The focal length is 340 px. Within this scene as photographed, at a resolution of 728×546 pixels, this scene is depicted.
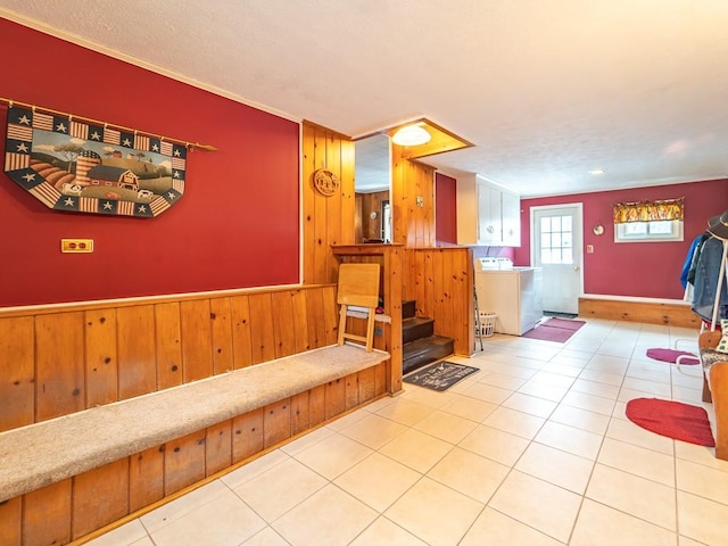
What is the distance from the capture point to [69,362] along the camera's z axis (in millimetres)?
1804

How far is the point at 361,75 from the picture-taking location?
7.72ft

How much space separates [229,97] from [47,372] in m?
2.11

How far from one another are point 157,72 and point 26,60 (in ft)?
2.09

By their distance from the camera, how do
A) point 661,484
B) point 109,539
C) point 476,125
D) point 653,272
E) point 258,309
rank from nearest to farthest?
point 109,539
point 661,484
point 258,309
point 476,125
point 653,272

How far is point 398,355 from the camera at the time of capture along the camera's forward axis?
9.98 ft

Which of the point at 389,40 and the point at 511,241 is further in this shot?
the point at 511,241

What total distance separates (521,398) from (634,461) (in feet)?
2.97

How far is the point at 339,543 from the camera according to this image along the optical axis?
57.9 inches

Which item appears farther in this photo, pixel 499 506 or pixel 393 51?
pixel 393 51

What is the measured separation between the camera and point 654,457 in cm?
204

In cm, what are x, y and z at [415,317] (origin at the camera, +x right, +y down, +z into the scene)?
(67, 58, 439)

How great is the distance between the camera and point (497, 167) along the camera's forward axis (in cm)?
488

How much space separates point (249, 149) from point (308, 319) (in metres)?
1.47

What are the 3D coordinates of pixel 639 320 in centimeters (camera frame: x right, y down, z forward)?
(475, 81, 589)

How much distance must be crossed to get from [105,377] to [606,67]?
3.63m

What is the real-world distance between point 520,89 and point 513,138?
3.78 feet

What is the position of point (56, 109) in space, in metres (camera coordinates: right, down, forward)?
(-1.68, -0.89, 1.87)

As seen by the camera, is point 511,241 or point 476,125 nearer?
point 476,125

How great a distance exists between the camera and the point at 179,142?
230cm

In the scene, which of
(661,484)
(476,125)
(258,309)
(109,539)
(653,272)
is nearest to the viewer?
(109,539)

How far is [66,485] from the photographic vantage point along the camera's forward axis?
1.46 metres

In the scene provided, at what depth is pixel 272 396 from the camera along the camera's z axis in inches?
81.0
